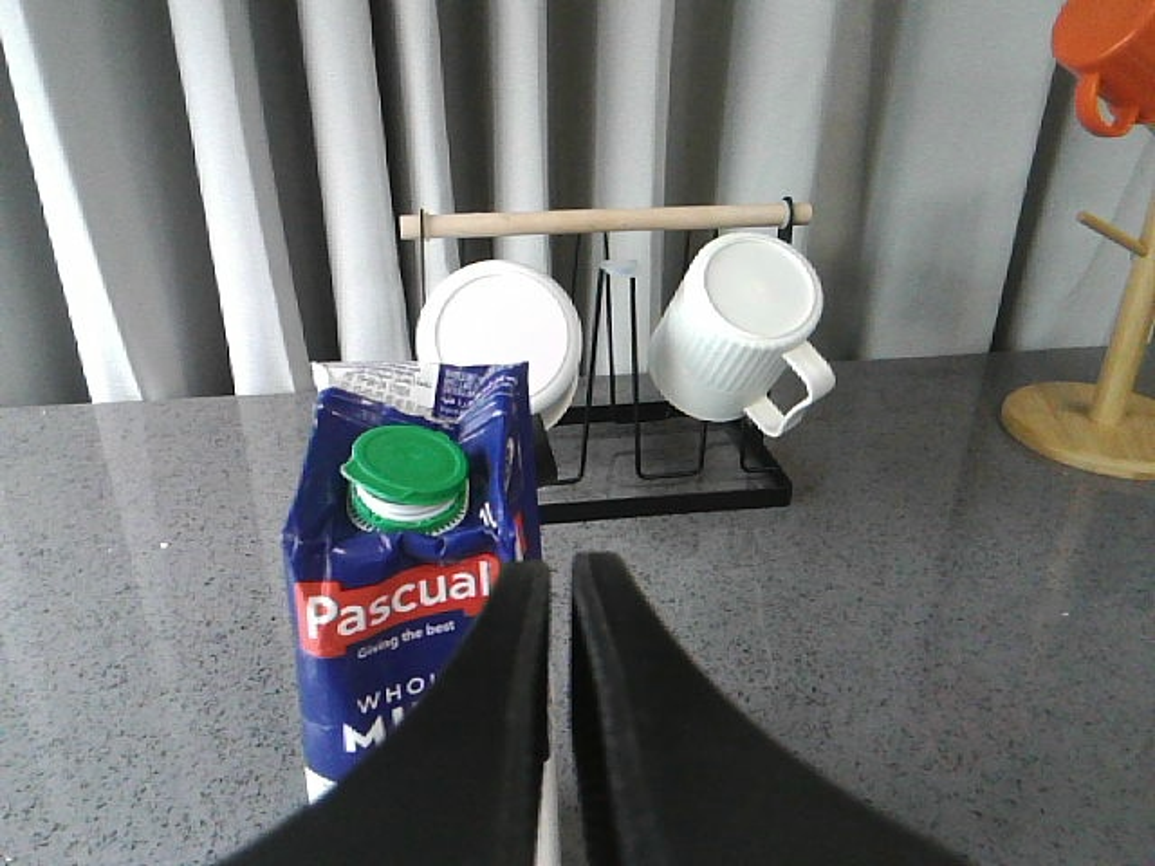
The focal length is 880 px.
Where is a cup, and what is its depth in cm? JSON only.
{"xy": [744, 311], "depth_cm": 48.4}
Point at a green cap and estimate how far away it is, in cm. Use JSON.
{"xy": [406, 464], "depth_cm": 22.9}
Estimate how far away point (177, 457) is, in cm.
61.5
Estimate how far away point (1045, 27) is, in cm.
64.6
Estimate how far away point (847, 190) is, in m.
0.739
